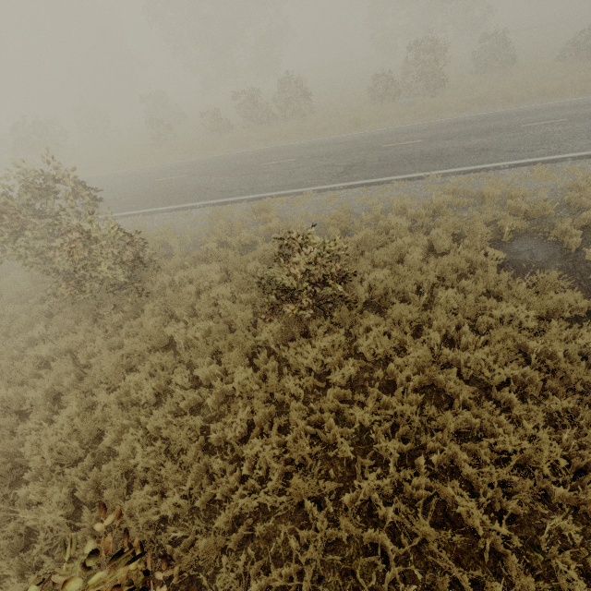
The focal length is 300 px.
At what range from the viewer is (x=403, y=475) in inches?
161

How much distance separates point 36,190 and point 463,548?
41.5 feet

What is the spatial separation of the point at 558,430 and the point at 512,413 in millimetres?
545

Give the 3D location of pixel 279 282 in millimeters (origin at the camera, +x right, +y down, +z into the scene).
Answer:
(-325, -269, 5945)

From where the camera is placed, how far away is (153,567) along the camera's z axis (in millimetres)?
3744

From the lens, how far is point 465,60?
2967 centimetres

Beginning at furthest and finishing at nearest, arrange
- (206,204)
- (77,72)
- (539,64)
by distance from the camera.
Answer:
1. (77,72)
2. (539,64)
3. (206,204)

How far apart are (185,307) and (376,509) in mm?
5841

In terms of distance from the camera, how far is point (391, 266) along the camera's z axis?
7.43 meters

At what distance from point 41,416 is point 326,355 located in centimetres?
557

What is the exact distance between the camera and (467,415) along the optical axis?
14.3 feet

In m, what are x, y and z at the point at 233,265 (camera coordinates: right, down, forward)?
(-1.80, -0.86, 8.52)

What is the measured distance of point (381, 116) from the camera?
19250mm

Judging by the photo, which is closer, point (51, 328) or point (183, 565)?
point (183, 565)

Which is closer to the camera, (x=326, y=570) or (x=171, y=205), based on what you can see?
(x=326, y=570)

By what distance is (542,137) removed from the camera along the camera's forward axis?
11.6m

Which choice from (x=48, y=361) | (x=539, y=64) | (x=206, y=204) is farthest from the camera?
(x=539, y=64)

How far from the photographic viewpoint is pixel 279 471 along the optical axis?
169 inches

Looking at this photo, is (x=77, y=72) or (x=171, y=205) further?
(x=77, y=72)

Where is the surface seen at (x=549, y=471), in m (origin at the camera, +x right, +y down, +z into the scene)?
(3.19, 2.20, 3.70)

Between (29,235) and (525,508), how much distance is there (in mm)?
11033

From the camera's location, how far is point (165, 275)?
26.7ft
